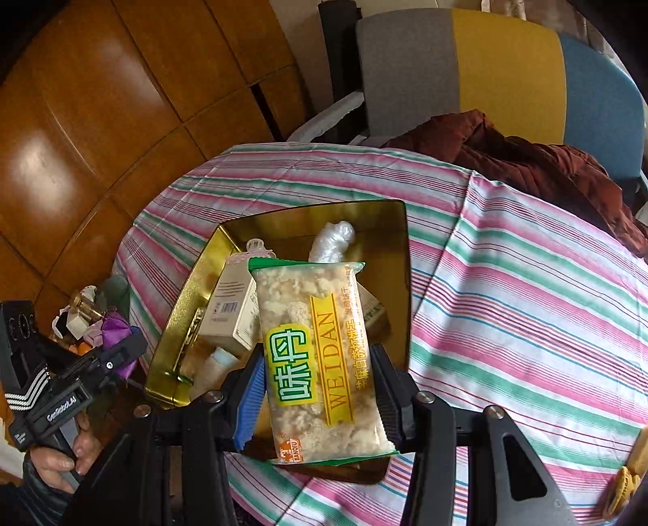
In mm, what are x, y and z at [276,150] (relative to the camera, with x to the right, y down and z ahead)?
(-109, -347, 579)

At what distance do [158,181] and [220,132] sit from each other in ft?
1.140

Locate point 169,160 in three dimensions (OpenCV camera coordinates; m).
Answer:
(-0.572, -0.471, 0.750)

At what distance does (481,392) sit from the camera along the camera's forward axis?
0.176 meters

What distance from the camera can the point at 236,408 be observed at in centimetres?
7.1

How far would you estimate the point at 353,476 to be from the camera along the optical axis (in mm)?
142

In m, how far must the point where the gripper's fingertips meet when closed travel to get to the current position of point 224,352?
0.143

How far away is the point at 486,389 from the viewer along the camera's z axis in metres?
0.175

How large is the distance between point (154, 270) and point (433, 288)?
527 millimetres

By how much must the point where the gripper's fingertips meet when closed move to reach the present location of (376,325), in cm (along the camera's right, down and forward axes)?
(5.3, 0.3, 9.7)

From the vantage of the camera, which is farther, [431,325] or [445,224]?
[445,224]

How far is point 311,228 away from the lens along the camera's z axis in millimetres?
340

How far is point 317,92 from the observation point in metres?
1.120

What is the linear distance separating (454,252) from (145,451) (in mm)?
317

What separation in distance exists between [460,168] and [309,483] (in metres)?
0.487

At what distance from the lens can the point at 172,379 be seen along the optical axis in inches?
10.57

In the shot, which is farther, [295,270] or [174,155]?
[174,155]

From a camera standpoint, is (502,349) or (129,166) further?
(129,166)

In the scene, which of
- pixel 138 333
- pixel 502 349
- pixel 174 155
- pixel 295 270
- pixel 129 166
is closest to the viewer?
pixel 295 270

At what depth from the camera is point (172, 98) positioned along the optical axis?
0.629 m

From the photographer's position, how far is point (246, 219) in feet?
1.140

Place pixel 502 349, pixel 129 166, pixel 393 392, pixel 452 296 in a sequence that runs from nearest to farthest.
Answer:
1. pixel 393 392
2. pixel 502 349
3. pixel 452 296
4. pixel 129 166

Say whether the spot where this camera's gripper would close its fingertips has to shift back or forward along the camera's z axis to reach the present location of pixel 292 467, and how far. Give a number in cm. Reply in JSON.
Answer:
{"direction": "forward", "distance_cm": 2.1}

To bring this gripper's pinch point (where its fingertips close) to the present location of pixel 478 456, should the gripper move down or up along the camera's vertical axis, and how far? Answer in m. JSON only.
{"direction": "down", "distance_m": 0.018}

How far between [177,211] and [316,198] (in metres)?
0.427

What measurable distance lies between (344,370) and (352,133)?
107.7 cm

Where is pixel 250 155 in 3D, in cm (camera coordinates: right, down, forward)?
(-19.4, -36.4, 62.3)
